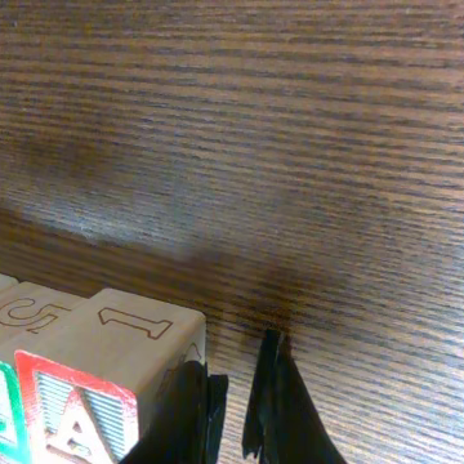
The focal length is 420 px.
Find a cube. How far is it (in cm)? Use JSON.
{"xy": [93, 371], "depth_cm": 8.1}
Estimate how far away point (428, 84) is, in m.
0.069
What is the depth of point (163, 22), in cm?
8.3
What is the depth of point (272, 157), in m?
0.083
